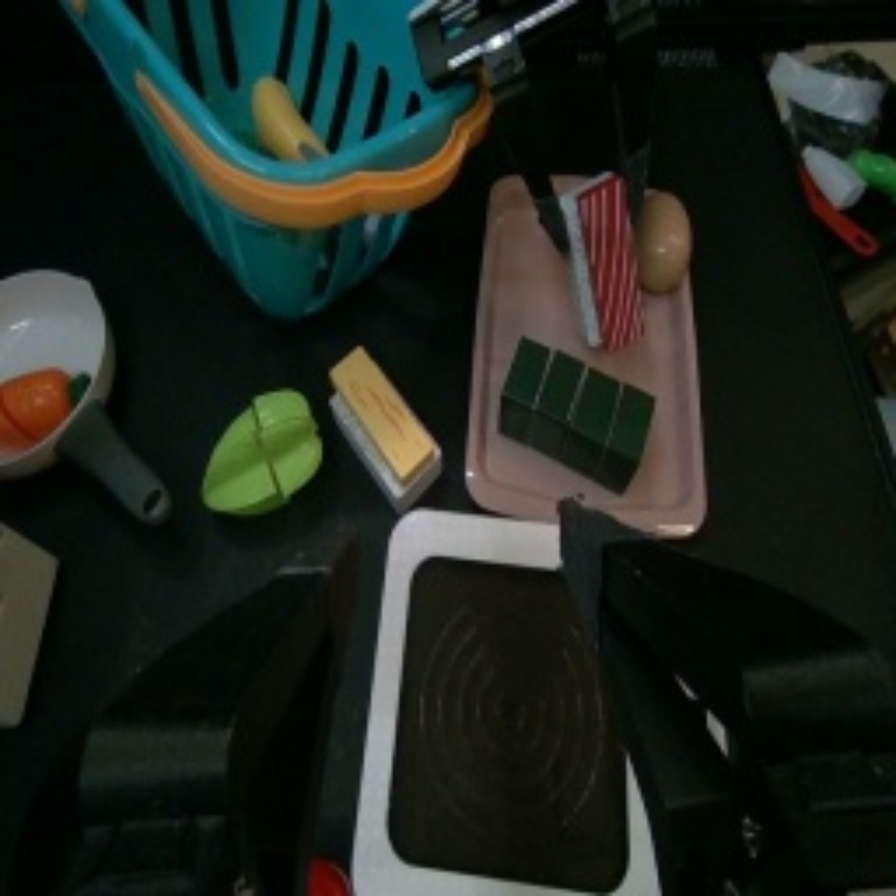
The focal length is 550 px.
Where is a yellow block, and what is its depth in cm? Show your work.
Pixel: (386, 425)
Endpoints: (354, 448), (407, 408)
Size in pixels = √((407 - 354)² + (448 - 408)²) = 66 px
Real size ≈ 3.7 cm
Depth = focal length · real size / size in pixels = 550 · 3.7 / 66 = 30.8 cm
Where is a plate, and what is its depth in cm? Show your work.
Pixel: (530, 299)
Endpoints: (473, 346), (697, 366)
Size in pixels = √((697 - 473)² + (366 - 346)²) = 225 px
Real size ≈ 14.5 cm
Depth = focal length · real size / size in pixels = 550 · 14.5 / 225 = 35.4 cm
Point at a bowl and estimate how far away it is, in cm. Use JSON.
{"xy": [50, 355], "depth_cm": 36.8}
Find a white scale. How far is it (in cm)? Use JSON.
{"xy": [519, 705], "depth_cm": 26.4}
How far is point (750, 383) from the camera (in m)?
0.36
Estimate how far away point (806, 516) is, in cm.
32.8
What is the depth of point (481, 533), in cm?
29.4
